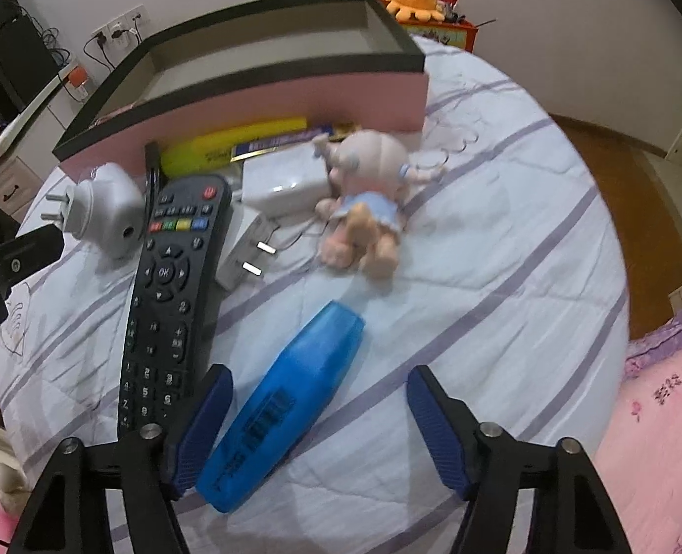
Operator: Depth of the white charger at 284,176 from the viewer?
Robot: 15 centimetres
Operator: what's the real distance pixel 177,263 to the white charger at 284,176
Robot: 7 centimetres
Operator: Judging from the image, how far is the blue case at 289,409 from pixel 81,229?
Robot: 16 centimetres
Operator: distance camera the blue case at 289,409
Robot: 11 centimetres
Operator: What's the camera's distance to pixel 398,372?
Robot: 12 centimetres
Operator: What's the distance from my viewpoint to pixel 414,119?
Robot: 18 centimetres
